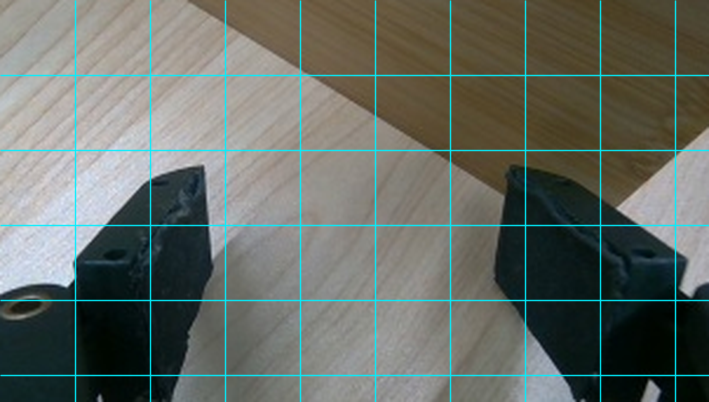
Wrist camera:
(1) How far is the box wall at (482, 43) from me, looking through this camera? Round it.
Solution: 4 inches
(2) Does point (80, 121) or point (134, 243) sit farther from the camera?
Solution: point (80, 121)
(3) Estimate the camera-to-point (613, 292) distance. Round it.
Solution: 3 inches
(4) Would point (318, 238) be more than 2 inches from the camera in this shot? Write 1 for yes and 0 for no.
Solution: 1
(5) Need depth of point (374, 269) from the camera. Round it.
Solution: 4 inches
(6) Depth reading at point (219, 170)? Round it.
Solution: 4 inches
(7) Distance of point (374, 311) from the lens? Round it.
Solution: 4 inches
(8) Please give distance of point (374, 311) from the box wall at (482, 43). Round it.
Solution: 2 inches
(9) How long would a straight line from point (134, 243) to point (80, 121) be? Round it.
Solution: 3 inches
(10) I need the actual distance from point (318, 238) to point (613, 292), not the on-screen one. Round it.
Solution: 2 inches
